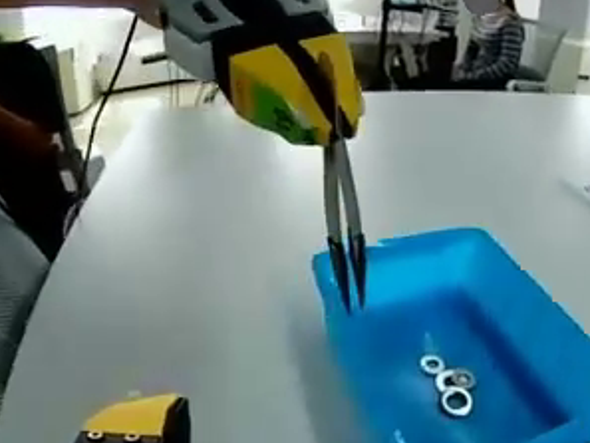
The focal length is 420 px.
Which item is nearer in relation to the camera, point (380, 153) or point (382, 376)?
point (382, 376)

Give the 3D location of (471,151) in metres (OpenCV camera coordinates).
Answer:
(0.239, -0.097, 0.533)

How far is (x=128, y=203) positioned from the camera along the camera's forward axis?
45.5cm

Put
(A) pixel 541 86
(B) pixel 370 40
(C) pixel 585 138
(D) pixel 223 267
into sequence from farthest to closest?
(B) pixel 370 40 > (A) pixel 541 86 > (C) pixel 585 138 > (D) pixel 223 267

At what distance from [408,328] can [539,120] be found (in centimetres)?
60.4

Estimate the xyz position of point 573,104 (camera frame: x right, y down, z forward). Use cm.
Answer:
(62.8, -27.9, 78.6)

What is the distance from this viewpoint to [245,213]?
1.370 ft

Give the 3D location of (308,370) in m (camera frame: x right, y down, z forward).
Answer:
(0.006, 0.091, 0.246)

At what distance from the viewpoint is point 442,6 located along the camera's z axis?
5.977ft

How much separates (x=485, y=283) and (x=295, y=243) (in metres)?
0.167

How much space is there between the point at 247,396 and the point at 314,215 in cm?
21.0

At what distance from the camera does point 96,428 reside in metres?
0.124

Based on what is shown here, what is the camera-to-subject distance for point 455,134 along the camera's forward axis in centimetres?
59.5

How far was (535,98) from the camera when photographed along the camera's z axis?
0.815m

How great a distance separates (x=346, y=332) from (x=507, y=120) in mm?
612

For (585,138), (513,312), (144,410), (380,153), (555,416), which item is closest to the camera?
(144,410)

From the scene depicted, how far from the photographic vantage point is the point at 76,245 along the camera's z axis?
1.269ft

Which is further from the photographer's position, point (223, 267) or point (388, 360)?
point (223, 267)

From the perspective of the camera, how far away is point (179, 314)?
0.297 m

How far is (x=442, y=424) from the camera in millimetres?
198

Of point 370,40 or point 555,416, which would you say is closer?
point 555,416

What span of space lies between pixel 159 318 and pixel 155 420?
0.553 ft

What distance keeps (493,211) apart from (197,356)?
313 mm
